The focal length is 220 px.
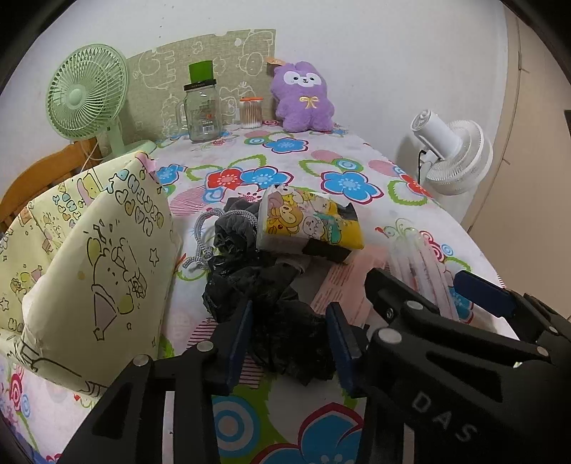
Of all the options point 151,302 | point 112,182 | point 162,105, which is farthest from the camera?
point 162,105

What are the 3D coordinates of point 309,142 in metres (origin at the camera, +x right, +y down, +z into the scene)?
(0.042, -0.205, 0.384)

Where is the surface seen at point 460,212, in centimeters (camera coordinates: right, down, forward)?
(96.1, -20.6, 93.1)

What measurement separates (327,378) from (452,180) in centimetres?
64.0

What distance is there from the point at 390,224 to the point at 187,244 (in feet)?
0.67

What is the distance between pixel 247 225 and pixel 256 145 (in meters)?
0.29

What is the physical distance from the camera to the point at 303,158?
0.32 meters

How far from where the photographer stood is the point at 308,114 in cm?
41.1

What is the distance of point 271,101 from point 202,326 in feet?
1.91

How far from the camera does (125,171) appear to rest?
0.10 metres

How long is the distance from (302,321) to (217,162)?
30.2cm

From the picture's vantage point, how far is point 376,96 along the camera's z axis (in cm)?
51.6

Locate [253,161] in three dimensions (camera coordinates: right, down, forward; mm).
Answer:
(-53, -136, 319)

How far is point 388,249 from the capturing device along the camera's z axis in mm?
184

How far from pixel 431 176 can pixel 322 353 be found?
0.69 metres

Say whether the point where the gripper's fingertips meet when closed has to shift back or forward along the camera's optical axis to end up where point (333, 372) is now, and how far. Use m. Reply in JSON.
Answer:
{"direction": "back", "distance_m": 0.023}

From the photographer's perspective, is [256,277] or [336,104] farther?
[336,104]

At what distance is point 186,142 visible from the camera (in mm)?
429

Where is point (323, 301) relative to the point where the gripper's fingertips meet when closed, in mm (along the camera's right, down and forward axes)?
(24, 0, 12)

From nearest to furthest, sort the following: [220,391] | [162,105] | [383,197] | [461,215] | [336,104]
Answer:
[220,391] < [383,197] < [162,105] < [336,104] < [461,215]

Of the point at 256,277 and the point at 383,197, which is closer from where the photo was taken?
the point at 256,277

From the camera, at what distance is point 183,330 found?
0.437 ft

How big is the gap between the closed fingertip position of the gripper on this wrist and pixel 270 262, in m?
0.03

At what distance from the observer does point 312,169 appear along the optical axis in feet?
0.97

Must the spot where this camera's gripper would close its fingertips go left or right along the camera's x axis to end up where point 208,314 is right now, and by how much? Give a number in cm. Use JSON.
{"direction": "left", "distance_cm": 5.5}

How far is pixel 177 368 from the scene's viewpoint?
6.4cm

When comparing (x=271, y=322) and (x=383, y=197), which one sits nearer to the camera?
(x=271, y=322)
